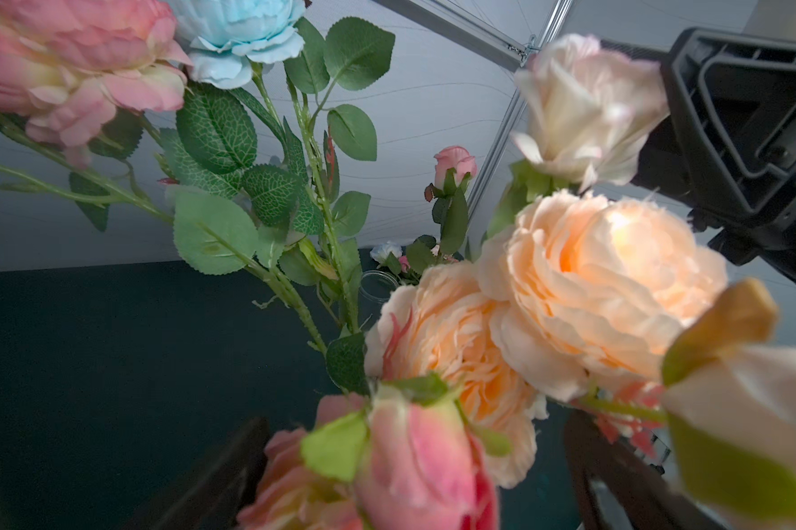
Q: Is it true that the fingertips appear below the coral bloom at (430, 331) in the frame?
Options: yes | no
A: yes
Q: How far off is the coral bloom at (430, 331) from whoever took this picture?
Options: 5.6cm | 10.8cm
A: 10.8cm
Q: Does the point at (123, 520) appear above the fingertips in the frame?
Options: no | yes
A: no
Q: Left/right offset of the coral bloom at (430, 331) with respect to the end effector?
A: right by 0.5cm
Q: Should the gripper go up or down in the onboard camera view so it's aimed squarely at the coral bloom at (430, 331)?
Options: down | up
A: up
